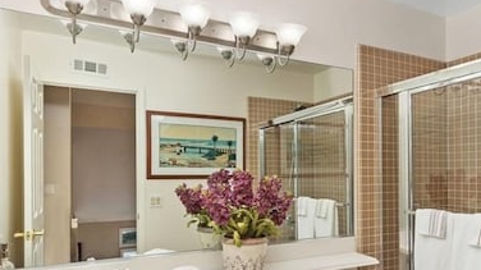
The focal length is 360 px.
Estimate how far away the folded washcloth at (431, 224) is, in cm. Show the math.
Endpoints: (414, 224), (447, 224)
Actual size ~ 18.2 cm
Size in pixels = 447 - 414 = 33 px
Distance = focal length * actual size / size in pixels = 360 * 18.2 / 33 = 198.5 cm
